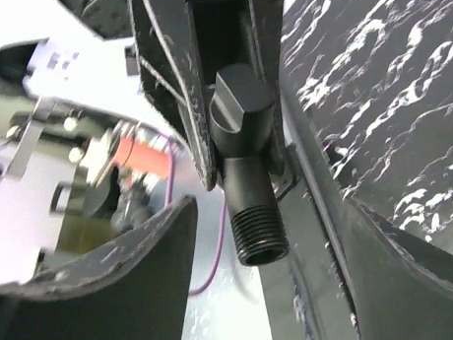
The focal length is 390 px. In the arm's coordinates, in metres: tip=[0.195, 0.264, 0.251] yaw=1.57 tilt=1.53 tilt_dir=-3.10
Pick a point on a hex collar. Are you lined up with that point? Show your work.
Hex collar: at (236, 107)
Going straight down, the gripper lands at: (266, 197)
Offset right in the image ≈ 0.014 m (measured in the arm's xy plane; from this camera angle, the point appears left of the landing spot)
Offset up in the image ≈ 0.021 m
Image right, in the arm's axes = (cos(yaw), sin(yaw)) = (cos(1.57), sin(1.57)) = (0.001, 1.000)
Image up, in the arm's axes = (-sin(yaw), cos(yaw)) = (-1.000, 0.001)
Move = offset right · image right + offset up · image up = 0.014 · (0.001, 1.000) + 0.021 · (-1.000, 0.001) = (-0.021, 0.014) m
Goal = tip + move = (0.195, 0.264) + (-0.021, 0.014) = (0.174, 0.278) m
Length of the move = √((-0.021)² + 0.014²) = 0.025 m
Lined up (within 0.02 m)? 0.025 ≥ 0.02, so no
